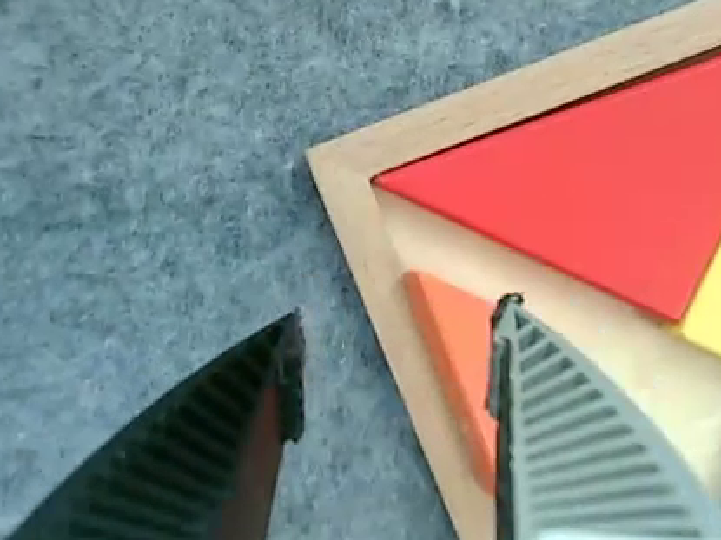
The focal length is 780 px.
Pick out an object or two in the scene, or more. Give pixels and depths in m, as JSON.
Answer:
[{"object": "red triangle", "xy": [626, 179], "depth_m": 0.158}, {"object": "square wooden tray", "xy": [575, 66], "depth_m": 0.156}, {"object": "orange parallelogram", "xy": [449, 335], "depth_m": 0.158}]

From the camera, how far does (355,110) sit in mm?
162

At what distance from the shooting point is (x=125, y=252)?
161 millimetres

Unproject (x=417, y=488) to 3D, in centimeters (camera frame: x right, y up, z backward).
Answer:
(1.2, -4.6, -17.0)

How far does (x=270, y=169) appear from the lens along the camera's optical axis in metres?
0.162

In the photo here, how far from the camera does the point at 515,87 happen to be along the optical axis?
0.156 m

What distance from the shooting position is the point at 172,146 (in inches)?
6.28

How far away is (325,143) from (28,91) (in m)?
0.061

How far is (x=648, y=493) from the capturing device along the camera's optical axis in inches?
3.50

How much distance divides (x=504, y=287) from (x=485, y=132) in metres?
0.033

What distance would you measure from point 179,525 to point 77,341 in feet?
0.277

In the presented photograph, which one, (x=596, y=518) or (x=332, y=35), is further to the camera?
(x=332, y=35)

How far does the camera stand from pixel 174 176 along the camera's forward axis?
0.526 ft

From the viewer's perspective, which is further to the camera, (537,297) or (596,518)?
(537,297)

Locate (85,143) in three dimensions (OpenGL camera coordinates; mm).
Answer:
(-56, 26, -158)

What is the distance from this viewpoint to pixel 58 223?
160mm
